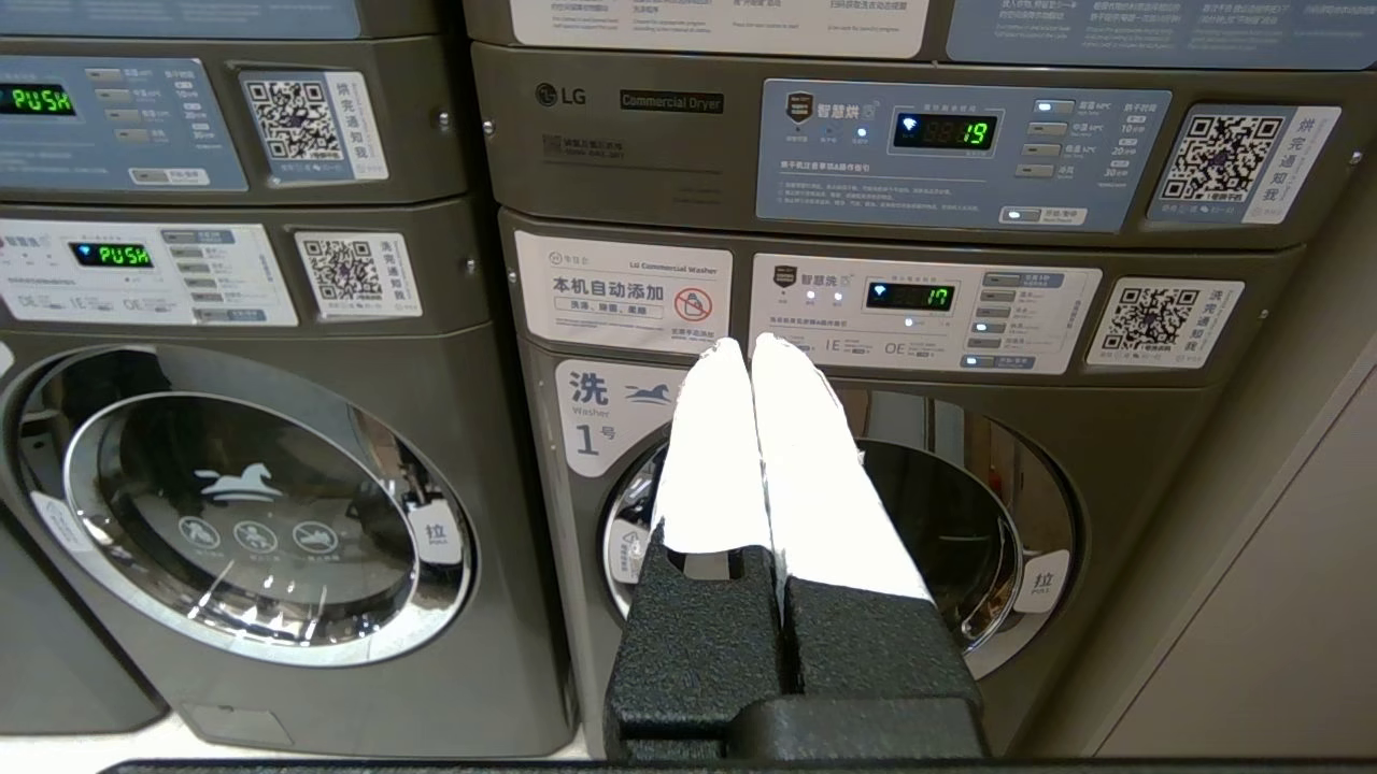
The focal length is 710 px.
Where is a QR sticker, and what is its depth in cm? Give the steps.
Location: (1226, 143)
Opposite edges: (1222, 201), (1224, 115)
Span in pixels = sqrt((1224 - 1222)**2 + (201 - 115)**2) = 86 px
Real span ~ 6.4 cm
Depth = focal length * real span / span in pixels = 710 * 6.4 / 86 = 52.8 cm
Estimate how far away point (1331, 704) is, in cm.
88.1
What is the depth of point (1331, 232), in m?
0.593
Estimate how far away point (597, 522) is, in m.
0.796
